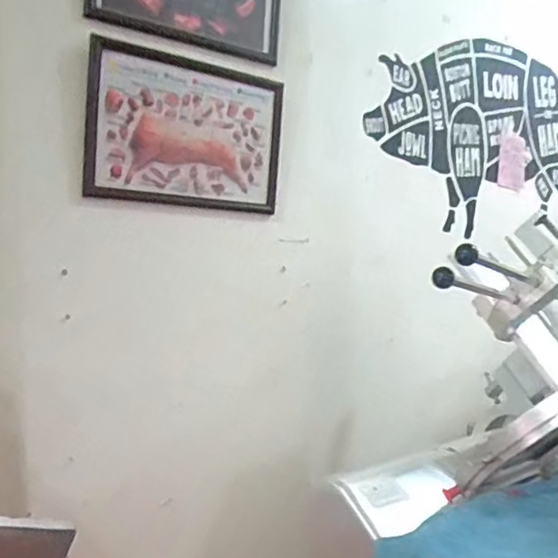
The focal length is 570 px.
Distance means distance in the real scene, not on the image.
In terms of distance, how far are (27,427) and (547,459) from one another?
0.712 meters

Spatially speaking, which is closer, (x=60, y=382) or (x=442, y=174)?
(x=60, y=382)

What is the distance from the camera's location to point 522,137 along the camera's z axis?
1601mm

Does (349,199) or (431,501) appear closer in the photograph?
(431,501)

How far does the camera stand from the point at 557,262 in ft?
3.761

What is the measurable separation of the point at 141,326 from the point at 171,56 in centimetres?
43.2

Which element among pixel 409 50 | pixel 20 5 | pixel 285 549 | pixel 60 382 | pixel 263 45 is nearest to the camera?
pixel 20 5

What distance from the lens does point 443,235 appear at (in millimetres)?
1456

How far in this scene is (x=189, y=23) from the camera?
919 millimetres

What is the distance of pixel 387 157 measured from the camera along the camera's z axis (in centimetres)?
133.2

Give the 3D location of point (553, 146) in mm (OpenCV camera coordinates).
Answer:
(812, -392, 1680)

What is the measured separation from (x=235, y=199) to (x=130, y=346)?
310mm

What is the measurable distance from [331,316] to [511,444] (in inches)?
21.24

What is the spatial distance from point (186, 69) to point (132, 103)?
109 mm

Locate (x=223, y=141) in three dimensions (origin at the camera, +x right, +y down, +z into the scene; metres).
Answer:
(-0.096, -0.237, 0.974)

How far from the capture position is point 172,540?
995mm

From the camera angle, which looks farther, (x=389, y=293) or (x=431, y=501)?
(x=389, y=293)

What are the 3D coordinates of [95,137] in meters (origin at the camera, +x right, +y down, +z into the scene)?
(-0.273, -0.211, 0.845)

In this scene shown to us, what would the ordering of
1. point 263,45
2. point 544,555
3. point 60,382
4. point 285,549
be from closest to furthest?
point 544,555 < point 60,382 < point 263,45 < point 285,549

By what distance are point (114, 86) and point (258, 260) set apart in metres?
0.385

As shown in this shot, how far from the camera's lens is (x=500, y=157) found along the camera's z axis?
156.0 centimetres

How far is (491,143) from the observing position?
1.531 meters

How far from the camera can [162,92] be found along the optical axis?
2.951ft
